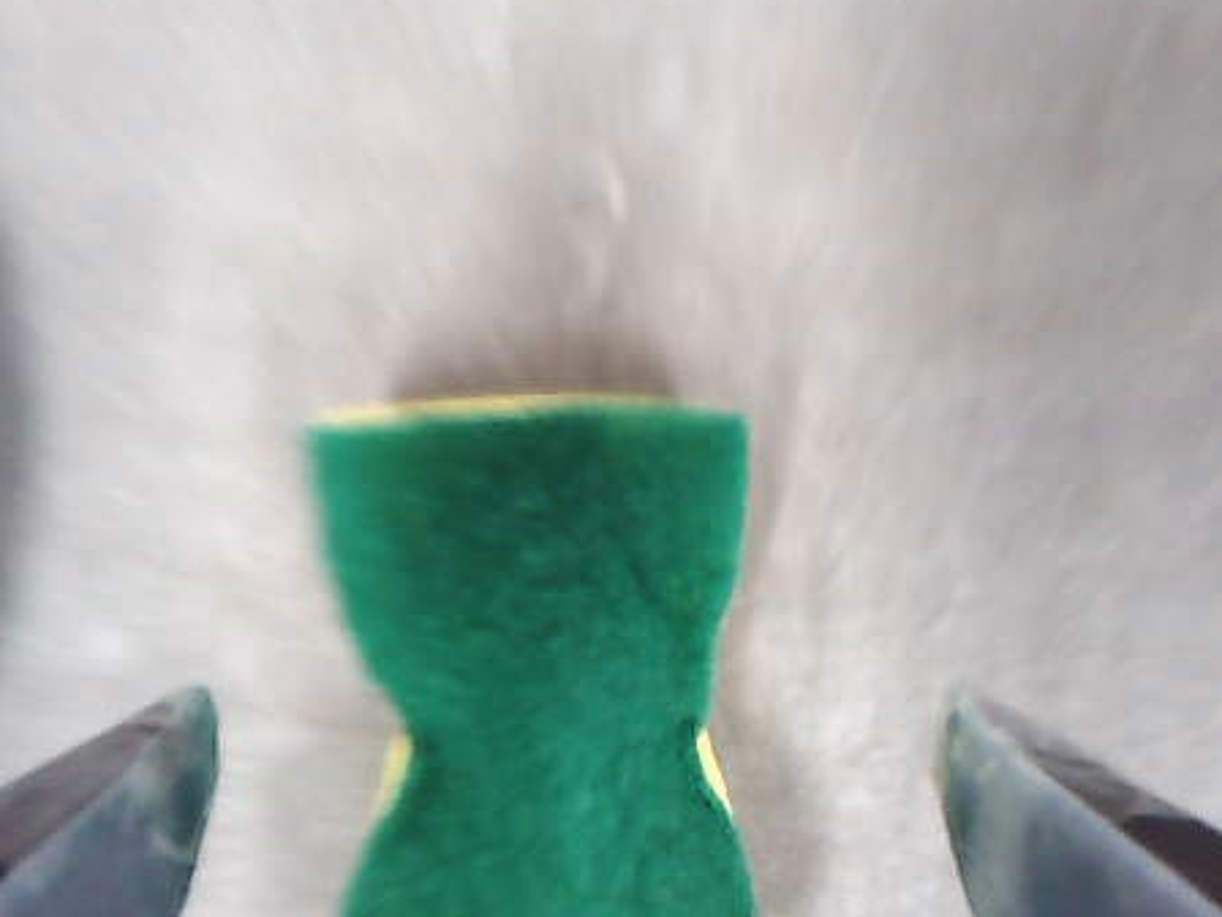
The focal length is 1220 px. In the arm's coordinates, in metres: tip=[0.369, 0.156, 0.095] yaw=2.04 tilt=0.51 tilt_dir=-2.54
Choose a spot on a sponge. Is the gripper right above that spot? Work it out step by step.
Sponge: pixel (540, 714)
Going straight down, the gripper lands at: (597, 700)
Error right in the picture: about -0.008 m
Error up in the picture: about -0.002 m
Picture right, in the arm's axes = (cos(yaw), sin(yaw)) = (cos(2.04), sin(2.04)) = (-0.452, 0.892)
Picture up, in the arm's axes = (-sin(yaw), cos(yaw)) = (-0.892, -0.452)
Move = error right * picture right + error up * picture up = -0.008 * (-0.452, 0.892) + (-0.002) * (-0.892, -0.452) = (0.005, -0.006) m
Goal = tip + move = (0.369, 0.156) + (0.005, -0.006) = (0.374, 0.150) m
Distance to move = sqrt(0.005^2 + (-0.006)^2) = 0.008 m
Lined up (within 0.02 m)? 0.008 < 0.02, so yes
